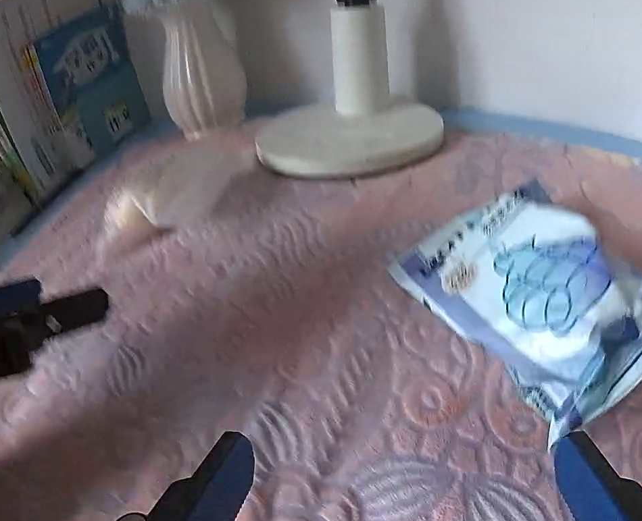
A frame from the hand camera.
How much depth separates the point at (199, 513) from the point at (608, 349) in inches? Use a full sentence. The distance from the camera to the point at (608, 349) minus the distance to the point at (199, 513) comes out to 1.3 inches.
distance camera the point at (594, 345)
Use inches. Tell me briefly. The depth of the point at (594, 345) is 4.3 inches.
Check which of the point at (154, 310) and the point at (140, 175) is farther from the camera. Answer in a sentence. Between the point at (154, 310) and the point at (140, 175), the object deeper in the scene is the point at (140, 175).
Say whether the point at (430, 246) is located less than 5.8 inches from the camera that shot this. no
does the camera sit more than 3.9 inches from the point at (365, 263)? yes
